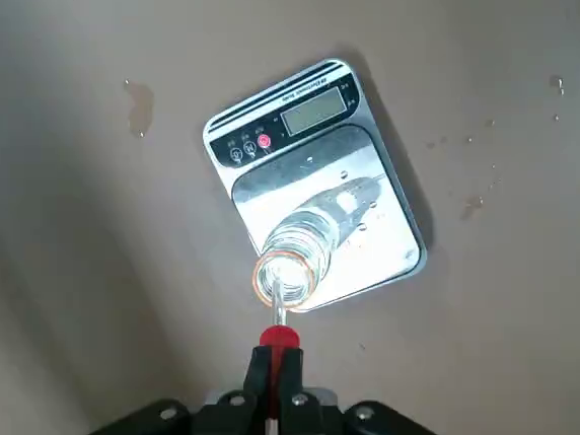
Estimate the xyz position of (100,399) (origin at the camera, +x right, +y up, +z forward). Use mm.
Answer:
(-239, -230, 493)

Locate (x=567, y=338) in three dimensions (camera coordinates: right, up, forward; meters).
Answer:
(0.267, -0.116, 0.364)

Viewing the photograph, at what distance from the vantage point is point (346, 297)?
1.234 ft

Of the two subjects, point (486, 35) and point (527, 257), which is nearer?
point (486, 35)

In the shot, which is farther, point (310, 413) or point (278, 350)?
point (278, 350)

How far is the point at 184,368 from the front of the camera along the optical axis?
0.457 m

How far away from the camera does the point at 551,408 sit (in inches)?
15.12

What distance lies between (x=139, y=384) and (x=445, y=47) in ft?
1.610

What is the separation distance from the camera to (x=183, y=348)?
0.450 meters

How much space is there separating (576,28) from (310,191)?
0.246 meters

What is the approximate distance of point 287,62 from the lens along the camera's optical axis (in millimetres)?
353

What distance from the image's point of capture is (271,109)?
350mm

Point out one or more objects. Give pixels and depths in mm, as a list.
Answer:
- red-topped dropper (278, 339): 153 mm
- electronic balance (290, 115): 345 mm

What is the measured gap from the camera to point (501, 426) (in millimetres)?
399

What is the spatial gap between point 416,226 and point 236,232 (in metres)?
0.176

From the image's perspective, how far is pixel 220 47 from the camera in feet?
1.184

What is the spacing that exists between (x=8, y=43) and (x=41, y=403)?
0.435m

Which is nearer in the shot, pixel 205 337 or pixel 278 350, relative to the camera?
pixel 278 350
